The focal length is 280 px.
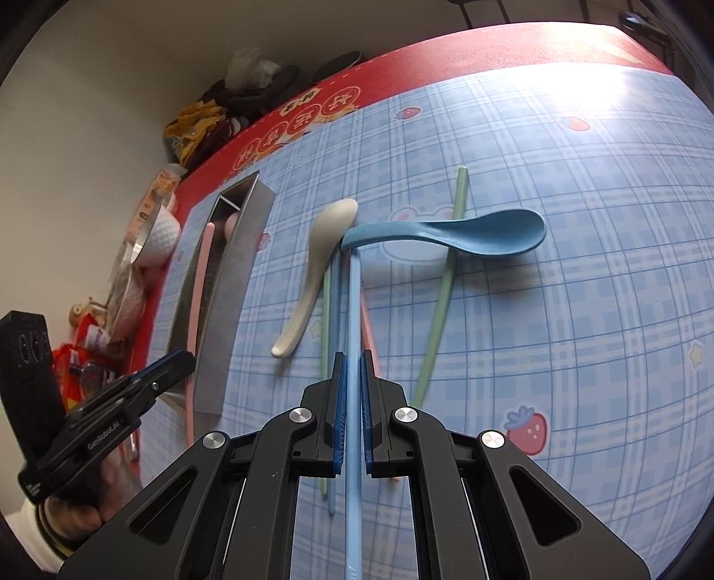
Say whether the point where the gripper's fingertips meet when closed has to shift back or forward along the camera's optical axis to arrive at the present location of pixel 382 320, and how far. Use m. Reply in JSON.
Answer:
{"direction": "forward", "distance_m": 0.057}

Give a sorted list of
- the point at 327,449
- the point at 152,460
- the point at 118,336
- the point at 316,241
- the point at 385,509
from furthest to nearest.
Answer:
the point at 118,336
the point at 152,460
the point at 316,241
the point at 385,509
the point at 327,449

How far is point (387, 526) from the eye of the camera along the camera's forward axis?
129mm

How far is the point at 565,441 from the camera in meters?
0.099

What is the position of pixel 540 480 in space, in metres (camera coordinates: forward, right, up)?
(0.045, 0.047, -0.046)

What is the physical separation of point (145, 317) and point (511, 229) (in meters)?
0.643

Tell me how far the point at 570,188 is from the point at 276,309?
10.40 inches

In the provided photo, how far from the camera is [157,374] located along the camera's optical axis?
146 millimetres

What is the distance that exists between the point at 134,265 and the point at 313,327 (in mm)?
491

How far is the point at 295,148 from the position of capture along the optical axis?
13.73 inches

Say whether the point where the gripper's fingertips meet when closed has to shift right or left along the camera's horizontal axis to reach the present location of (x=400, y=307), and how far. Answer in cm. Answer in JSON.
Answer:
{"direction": "right", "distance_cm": 3.1}

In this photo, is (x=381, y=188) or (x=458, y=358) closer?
(x=458, y=358)

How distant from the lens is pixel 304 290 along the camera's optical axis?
22.5 centimetres

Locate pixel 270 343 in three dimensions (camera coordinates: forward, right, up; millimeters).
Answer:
(235, -73, -42)

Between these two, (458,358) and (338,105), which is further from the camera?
(338,105)

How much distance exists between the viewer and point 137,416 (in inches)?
4.36

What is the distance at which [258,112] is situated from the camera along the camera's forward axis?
2.818 ft

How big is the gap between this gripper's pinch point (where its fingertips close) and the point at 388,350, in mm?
51

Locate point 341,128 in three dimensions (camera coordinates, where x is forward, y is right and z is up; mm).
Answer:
(308, -14, 216)

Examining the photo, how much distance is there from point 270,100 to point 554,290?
1093 mm

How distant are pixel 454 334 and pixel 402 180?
14.0 centimetres

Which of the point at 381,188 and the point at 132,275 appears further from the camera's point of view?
the point at 132,275

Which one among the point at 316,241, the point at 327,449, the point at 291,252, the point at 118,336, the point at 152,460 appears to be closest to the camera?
the point at 327,449

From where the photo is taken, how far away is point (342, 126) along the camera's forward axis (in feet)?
1.011

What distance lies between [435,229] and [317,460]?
152 mm

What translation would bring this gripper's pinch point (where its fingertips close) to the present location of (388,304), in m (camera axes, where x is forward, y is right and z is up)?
(0.059, 0.024, 0.031)

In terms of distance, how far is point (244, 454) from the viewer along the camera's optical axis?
2.63 inches
